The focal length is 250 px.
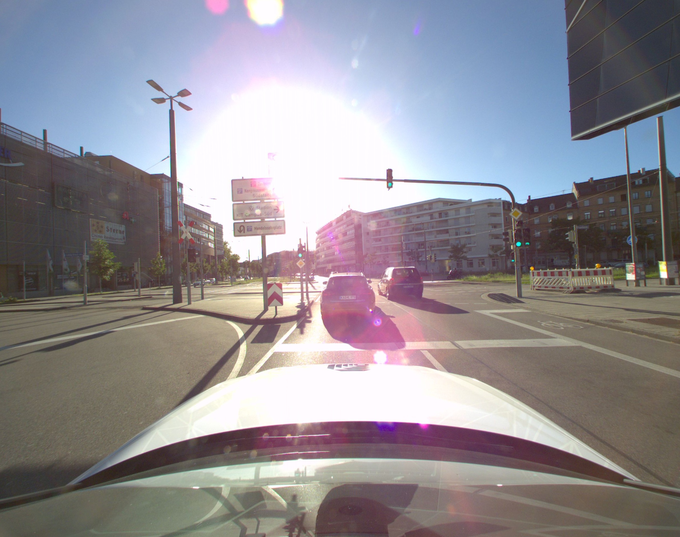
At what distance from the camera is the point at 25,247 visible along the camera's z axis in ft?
118

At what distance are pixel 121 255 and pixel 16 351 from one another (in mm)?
59188

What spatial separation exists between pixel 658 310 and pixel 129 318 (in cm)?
1788

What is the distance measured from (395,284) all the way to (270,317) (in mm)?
6011

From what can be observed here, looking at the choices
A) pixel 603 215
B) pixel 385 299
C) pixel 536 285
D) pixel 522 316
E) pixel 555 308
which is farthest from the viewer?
pixel 603 215

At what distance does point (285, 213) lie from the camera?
31.0 ft

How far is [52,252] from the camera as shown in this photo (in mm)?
39254

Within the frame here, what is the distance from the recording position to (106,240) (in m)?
48.1

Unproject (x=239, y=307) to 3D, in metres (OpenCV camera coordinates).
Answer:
(-4.53, 1.72, 10.94)

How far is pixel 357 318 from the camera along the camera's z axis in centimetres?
796

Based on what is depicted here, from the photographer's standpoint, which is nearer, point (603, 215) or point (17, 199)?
point (17, 199)

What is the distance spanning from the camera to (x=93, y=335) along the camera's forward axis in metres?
7.35

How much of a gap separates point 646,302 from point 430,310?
6.80m

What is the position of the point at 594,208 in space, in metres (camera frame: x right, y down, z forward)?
(63.90, -14.89, 65.22)

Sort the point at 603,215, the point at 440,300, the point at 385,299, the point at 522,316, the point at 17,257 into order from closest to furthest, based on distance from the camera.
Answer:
1. the point at 522,316
2. the point at 440,300
3. the point at 385,299
4. the point at 17,257
5. the point at 603,215

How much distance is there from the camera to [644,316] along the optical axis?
257 inches

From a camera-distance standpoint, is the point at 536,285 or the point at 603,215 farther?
the point at 603,215

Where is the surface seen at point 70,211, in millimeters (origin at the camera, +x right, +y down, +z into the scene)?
(-45320, -9066, 42090)

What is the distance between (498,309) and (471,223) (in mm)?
66987

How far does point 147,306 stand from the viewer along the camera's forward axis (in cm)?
1572

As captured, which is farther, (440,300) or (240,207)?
(440,300)

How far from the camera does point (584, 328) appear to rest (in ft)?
19.7

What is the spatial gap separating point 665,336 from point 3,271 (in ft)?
195
